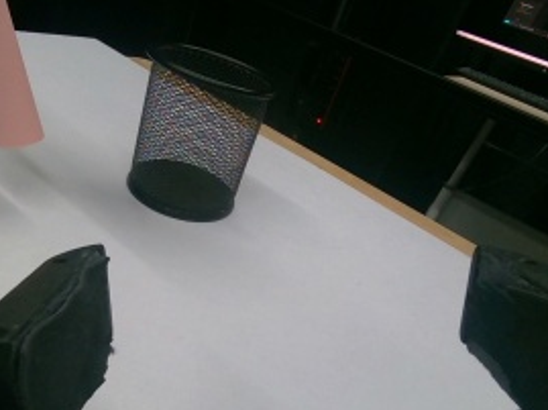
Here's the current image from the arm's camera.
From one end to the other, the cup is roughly 124 mm.
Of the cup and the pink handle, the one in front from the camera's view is the pink handle.
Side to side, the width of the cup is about 76 mm.
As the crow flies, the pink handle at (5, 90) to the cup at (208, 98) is 110 mm.
